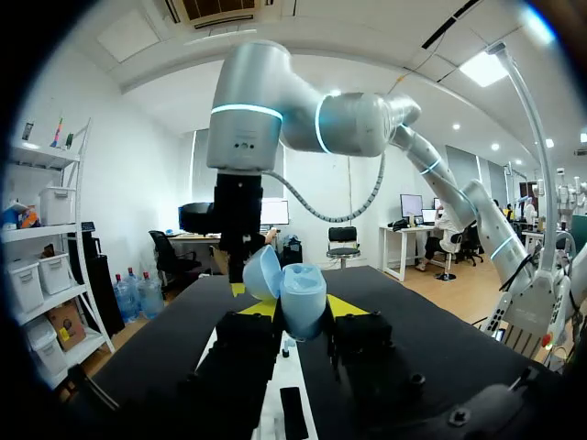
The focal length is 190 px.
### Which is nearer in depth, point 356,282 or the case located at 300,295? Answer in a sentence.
Looking at point 356,282 and the case located at 300,295, the camera sits closer to the case located at 300,295.

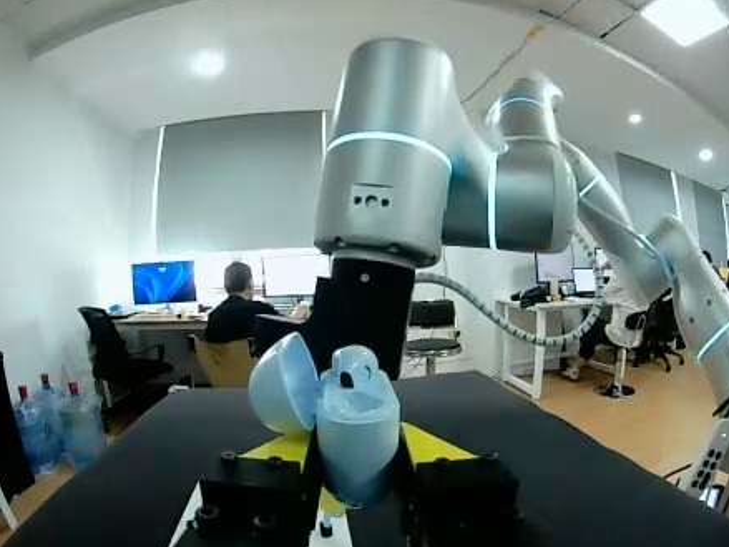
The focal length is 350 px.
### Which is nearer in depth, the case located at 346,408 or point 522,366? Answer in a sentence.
Looking at the case located at 346,408 and point 522,366, the camera sits closer to the case located at 346,408.

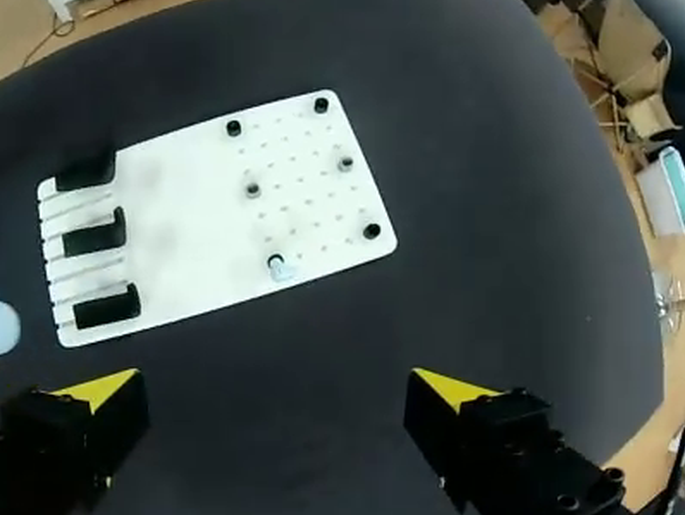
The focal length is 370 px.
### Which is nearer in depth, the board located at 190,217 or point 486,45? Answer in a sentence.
Looking at the board located at 190,217 and point 486,45, the camera sits closer to the board located at 190,217.

